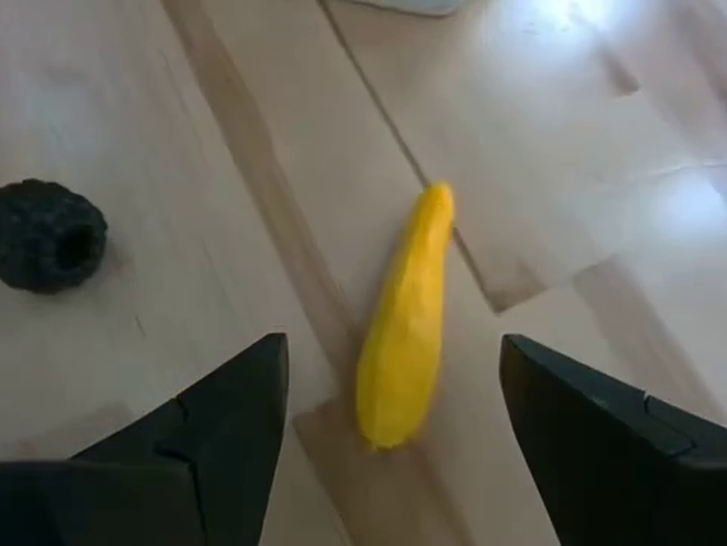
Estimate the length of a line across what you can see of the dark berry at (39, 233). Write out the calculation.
Physical size ≈ 2.3 cm
Edge pixels: (39, 180), (39, 292)
Apparent size = 292 - 180 = 112 px
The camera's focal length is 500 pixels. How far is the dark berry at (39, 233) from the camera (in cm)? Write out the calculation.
Depth = focal length · physical size / apparent size = 500 · 2.3 / 112 = 10.3 cm
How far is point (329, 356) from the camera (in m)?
0.117
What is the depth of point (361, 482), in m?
0.109
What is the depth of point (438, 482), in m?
0.112
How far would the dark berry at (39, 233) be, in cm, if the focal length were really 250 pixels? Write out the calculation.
Depth = focal length · physical size / apparent size = 250 · 2.3 / 112 = 5.1 cm
